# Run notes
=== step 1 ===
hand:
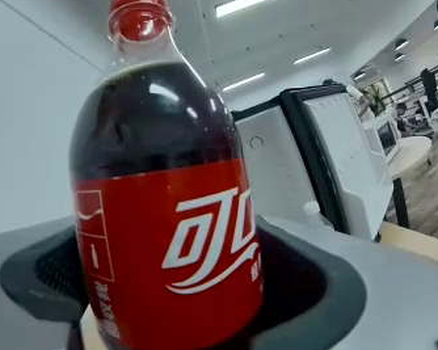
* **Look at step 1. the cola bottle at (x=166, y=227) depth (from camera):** 6 centimetres
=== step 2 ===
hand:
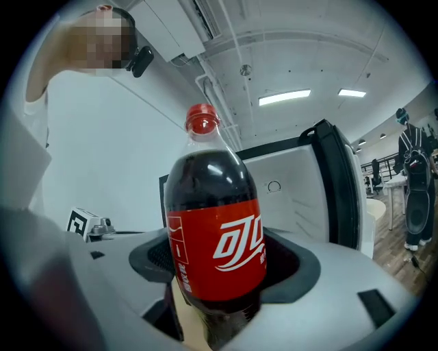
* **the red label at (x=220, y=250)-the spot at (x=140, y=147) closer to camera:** the red label at (x=220, y=250)
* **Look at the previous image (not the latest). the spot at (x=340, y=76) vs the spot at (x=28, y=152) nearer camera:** the spot at (x=28, y=152)
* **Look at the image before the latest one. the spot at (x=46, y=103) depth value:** 68 centimetres
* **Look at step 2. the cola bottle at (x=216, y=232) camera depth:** 5 centimetres
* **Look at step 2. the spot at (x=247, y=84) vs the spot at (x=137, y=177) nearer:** the spot at (x=137, y=177)
